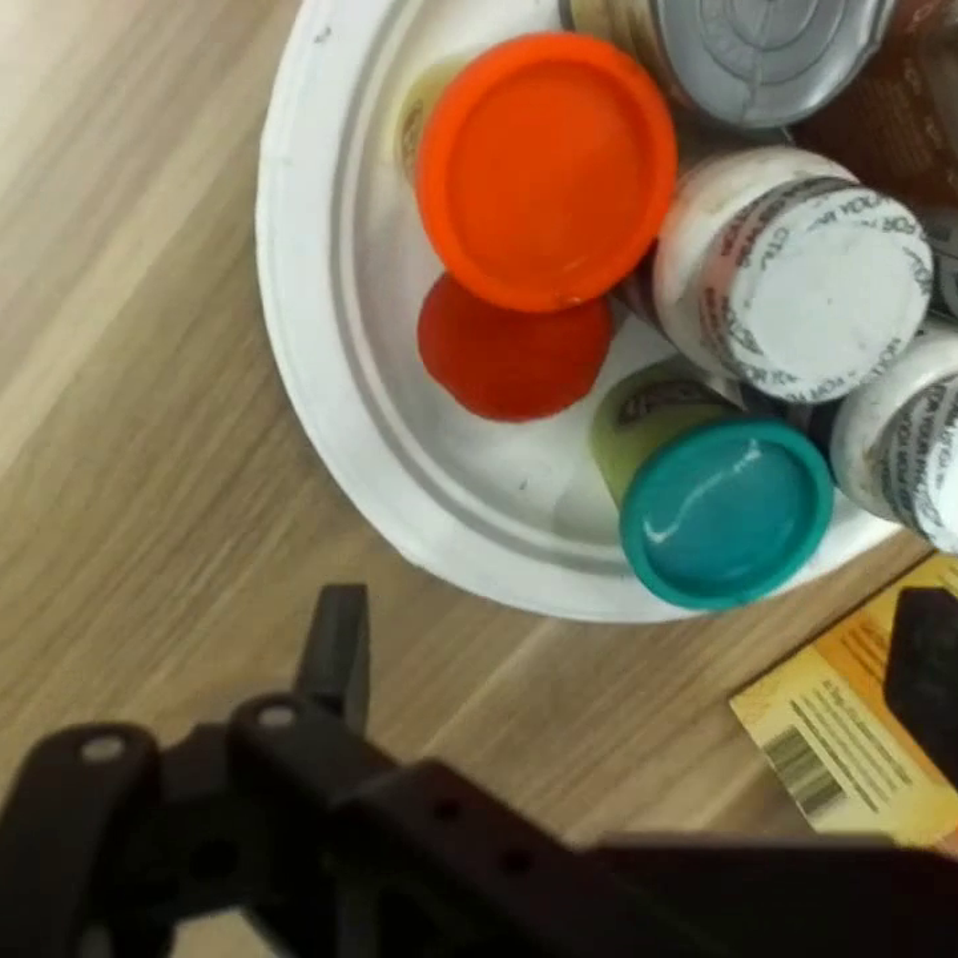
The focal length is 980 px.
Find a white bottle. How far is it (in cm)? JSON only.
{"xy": [796, 261], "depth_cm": 17.0}
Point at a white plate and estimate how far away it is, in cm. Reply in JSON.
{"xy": [477, 490], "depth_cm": 26.3}
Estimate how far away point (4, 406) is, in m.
0.24
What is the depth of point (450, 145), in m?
0.18
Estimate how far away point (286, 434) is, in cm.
25.9
